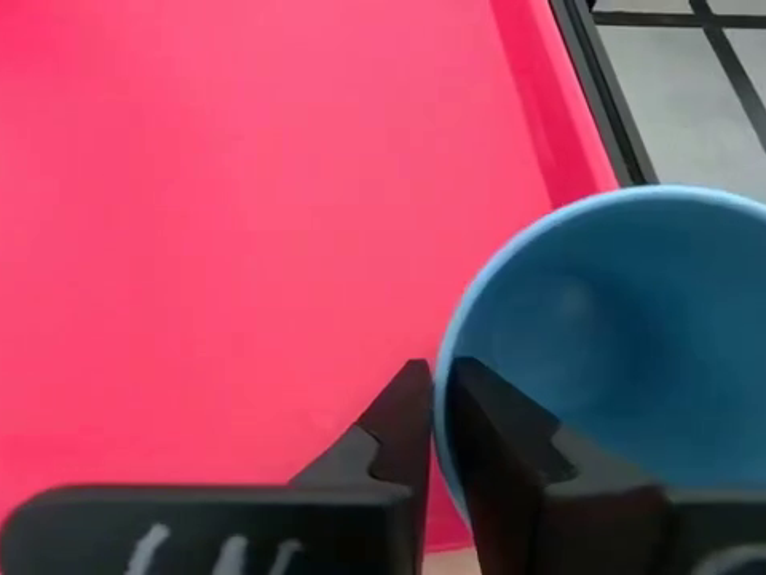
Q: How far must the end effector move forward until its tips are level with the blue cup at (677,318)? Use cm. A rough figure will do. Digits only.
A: 2
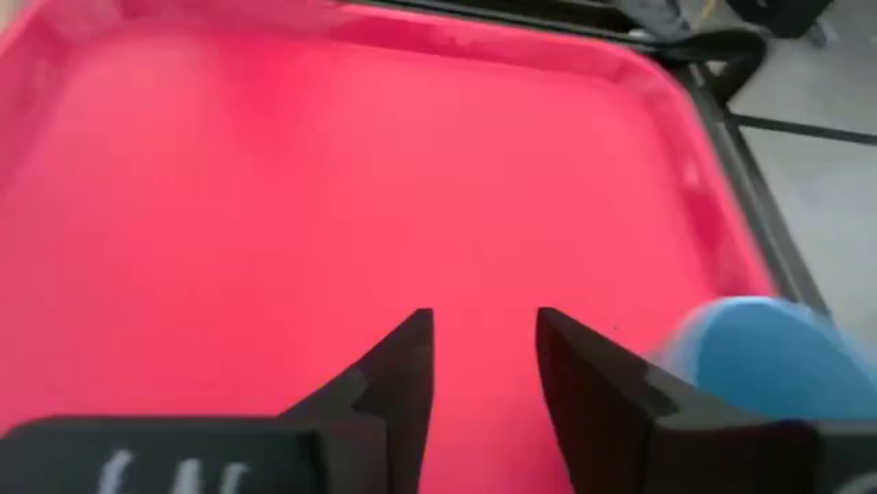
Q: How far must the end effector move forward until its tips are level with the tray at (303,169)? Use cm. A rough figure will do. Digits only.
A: 17
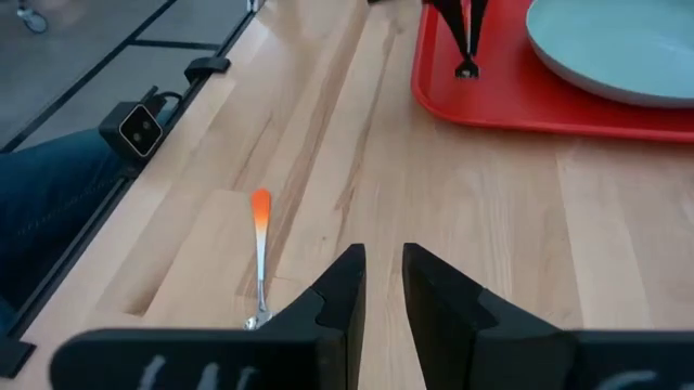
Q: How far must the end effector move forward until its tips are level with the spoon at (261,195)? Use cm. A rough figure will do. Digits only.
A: 22
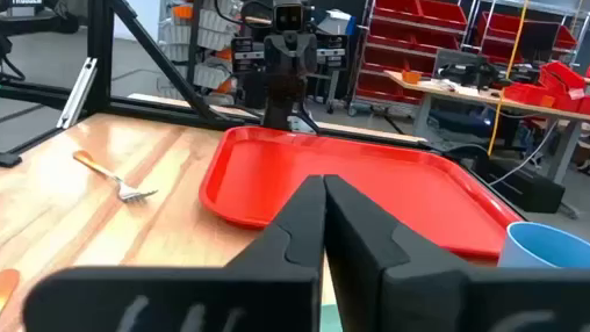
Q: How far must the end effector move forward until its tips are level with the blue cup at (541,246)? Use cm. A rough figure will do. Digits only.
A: 18
